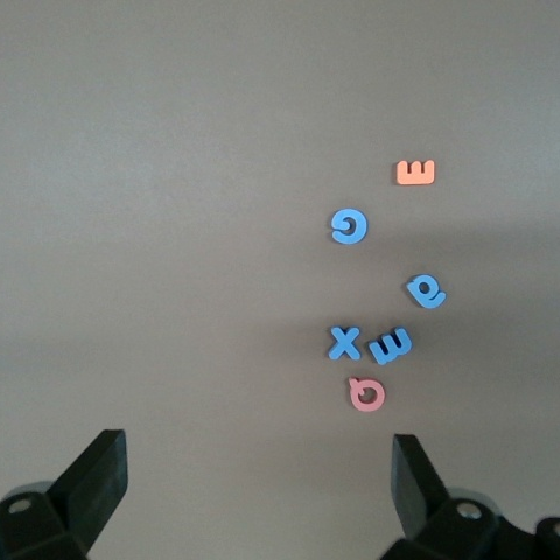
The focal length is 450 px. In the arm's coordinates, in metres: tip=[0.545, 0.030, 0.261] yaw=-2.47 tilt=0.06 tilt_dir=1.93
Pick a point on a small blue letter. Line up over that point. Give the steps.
Small blue letter: pixel (348, 222)
Where the gripper would land: (282, 309)
Gap right in the picture ≈ 0.062 m
Gap up in the picture ≈ 0.081 m
Picture right, in the arm's axes = (cos(yaw), sin(yaw)) = (cos(-2.47), sin(-2.47)) = (-0.783, -0.622)
Picture up, in the arm's axes = (-sin(yaw), cos(yaw)) = (0.622, -0.783)
Move = gap right · picture right + gap up · picture up = 0.062 · (-0.783, -0.622) + 0.081 · (0.622, -0.783) = (0.002, -0.102) m
New position = tip + move = (0.545, 0.030) + (0.002, -0.102) = (0.547, -0.072) m
Distance to move = √(0.002² + (-0.102)²) = 0.102 m
Lined up already (within 0.02 m)? 0.102 ≥ 0.02, so no
